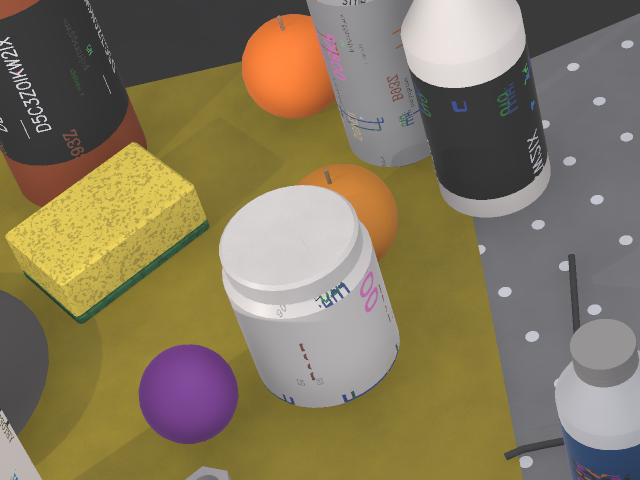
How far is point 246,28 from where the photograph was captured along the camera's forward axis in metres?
2.356

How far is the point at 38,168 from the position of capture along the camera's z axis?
1095 mm

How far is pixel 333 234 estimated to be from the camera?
90.6 cm

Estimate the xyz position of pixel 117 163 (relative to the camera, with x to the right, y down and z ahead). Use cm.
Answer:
(-12.4, -4.7, 108.1)

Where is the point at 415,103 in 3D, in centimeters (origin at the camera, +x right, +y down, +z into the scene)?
(5.6, -8.0, 103.8)

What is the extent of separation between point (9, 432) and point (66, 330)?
0.775 feet

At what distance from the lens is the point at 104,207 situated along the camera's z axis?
105.6cm

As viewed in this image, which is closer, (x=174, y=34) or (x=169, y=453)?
(x=169, y=453)

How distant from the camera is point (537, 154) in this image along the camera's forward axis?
1014 millimetres

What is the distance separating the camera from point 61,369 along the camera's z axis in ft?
3.364

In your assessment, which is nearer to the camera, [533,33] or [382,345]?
[382,345]

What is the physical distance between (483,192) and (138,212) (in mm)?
204

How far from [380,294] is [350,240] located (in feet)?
0.153

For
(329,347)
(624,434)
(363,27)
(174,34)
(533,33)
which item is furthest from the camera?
(174,34)

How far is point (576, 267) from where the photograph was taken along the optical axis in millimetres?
991

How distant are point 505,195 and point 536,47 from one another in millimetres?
1209

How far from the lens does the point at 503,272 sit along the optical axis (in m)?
1.001

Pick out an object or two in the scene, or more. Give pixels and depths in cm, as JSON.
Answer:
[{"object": "ball", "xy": [188, 394], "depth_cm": 92.7}, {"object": "jar", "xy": [309, 296], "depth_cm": 89.5}]
